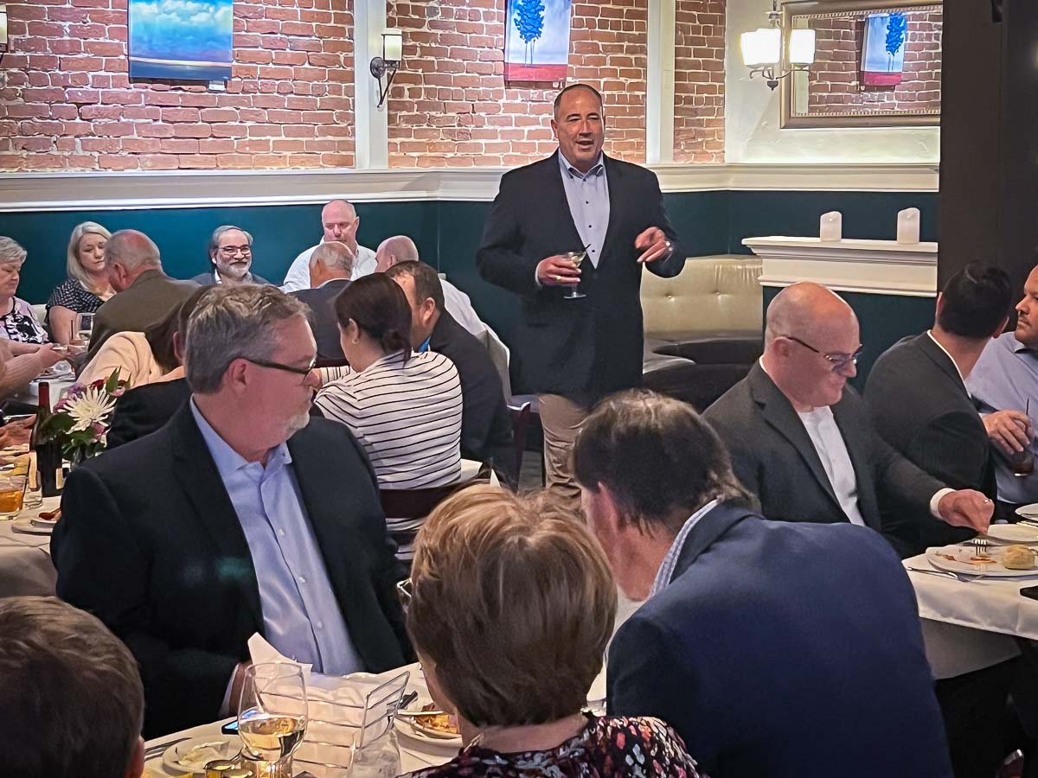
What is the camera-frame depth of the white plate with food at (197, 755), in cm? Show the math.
Opposite edges: (162, 759), (239, 751)
Actual size across the line of sight ≈ 11.2 cm
Size in pixels = √((239 - 162)² + (759 - 751)²) = 77 px
Focal length ≈ 1400 px
Depth = focal length × actual size / size in pixels = 1400 × 11.2 / 77 = 203.6 cm
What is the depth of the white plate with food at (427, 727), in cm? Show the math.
Opposite edges: (395, 721), (460, 734)
Actual size across the line of sight ≈ 10.1 cm
Size in pixels = √((460 - 395)² + (734 - 721)²) = 66 px
Depth = focal length × actual size / size in pixels = 1400 × 10.1 / 66 = 214.2 cm
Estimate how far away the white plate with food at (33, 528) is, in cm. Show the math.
Opposite edges: (11, 524), (53, 530)
Actual size across the line of sight ≈ 10.3 cm
Size in pixels = √((53 - 11)² + (530 - 524)²) = 42 px
Depth = focal length × actual size / size in pixels = 1400 × 10.3 / 42 = 343.3 cm
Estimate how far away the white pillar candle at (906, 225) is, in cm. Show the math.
Opposite edges: (909, 207), (908, 244)
Actual size across the line of sight ≈ 16.2 cm
Size in pixels = √((909 - 908)² + (244 - 207)²) = 37 px
Depth = focal length × actual size / size in pixels = 1400 × 16.2 / 37 = 613.0 cm
